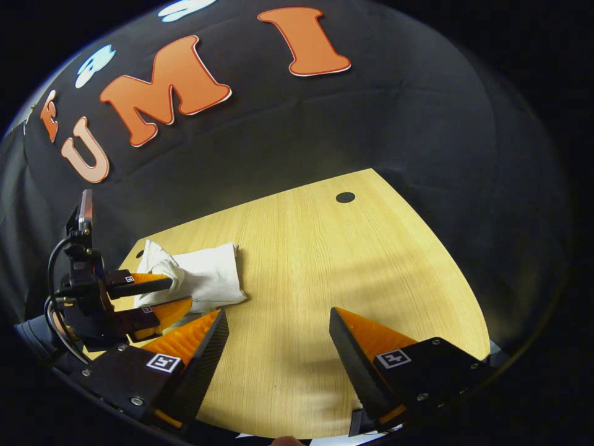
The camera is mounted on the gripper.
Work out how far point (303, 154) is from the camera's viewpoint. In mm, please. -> About 571 mm.
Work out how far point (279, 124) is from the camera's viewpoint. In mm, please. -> About 482 mm.
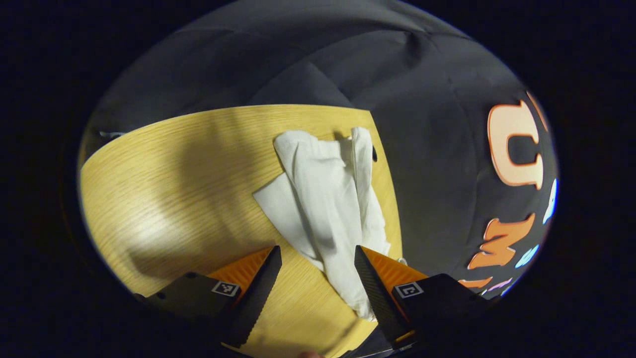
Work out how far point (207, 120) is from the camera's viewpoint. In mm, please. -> About 98 mm.
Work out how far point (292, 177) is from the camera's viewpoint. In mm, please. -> About 151 mm.
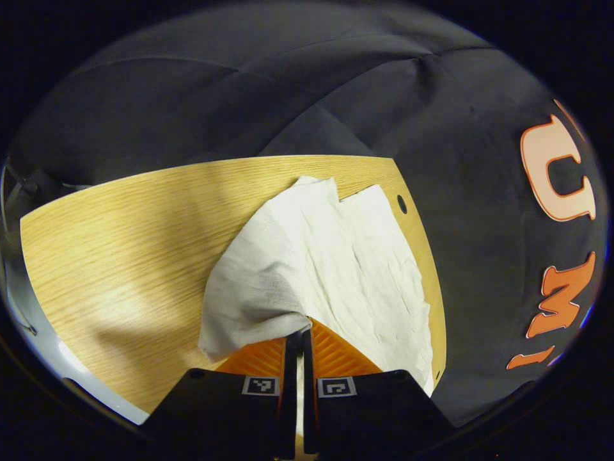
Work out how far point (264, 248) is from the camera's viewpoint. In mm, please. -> About 175 mm.
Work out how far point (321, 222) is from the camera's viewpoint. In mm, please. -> About 246 mm.
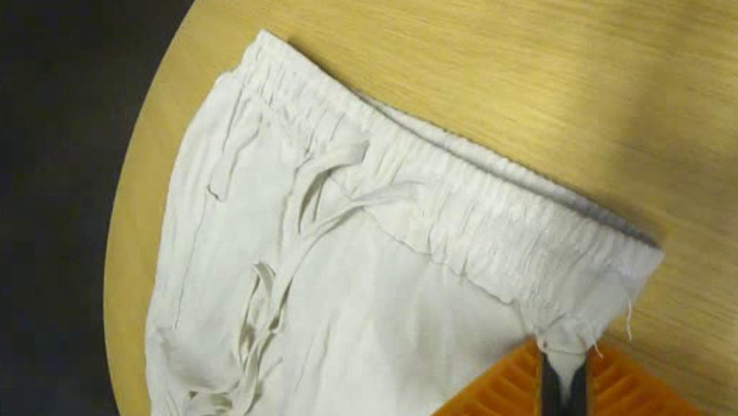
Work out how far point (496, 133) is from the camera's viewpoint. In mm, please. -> About 167 mm.
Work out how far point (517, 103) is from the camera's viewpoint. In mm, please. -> About 162 mm.
